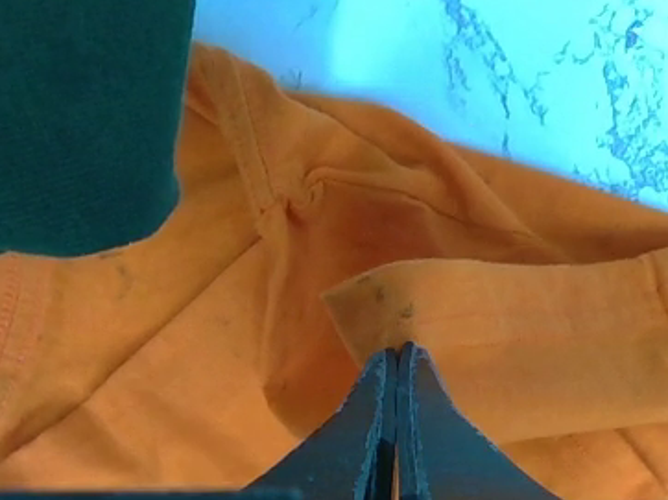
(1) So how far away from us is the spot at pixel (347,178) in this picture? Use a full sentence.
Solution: The spot at pixel (347,178) has a depth from the camera of 0.224 m.
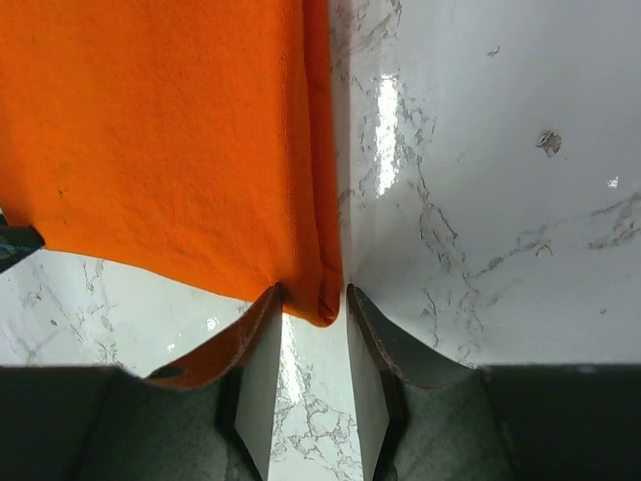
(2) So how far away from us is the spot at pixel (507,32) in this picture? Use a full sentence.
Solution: The spot at pixel (507,32) has a depth from the camera of 0.094 m.
